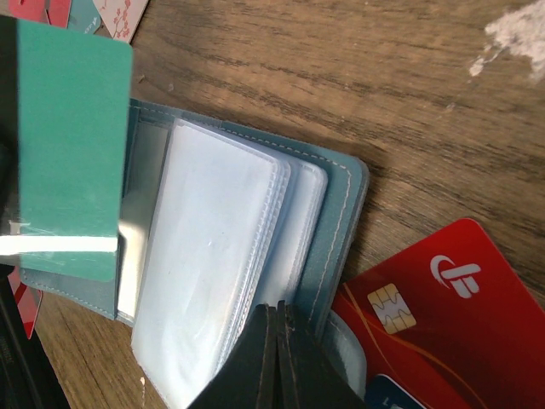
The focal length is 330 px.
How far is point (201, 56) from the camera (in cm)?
12.8
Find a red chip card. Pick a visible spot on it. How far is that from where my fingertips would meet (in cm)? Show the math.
Where the fingertips would meet: at (276, 324), depth ≈ 9.5 cm
Red chip card: at (444, 319), depth ≈ 7.5 cm
Forward = object depth − fingertip depth = 7.5 − 9.5 = -2.0 cm
Right of the fingertips ≈ 3.8 cm
Down from the fingertips ≈ -0.8 cm
Distance = √(forward² + right² + down²) = √((-2.0)² + 3.8² + (-0.8)²) = 4.4 cm
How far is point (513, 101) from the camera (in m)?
0.067
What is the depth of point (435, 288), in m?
0.076
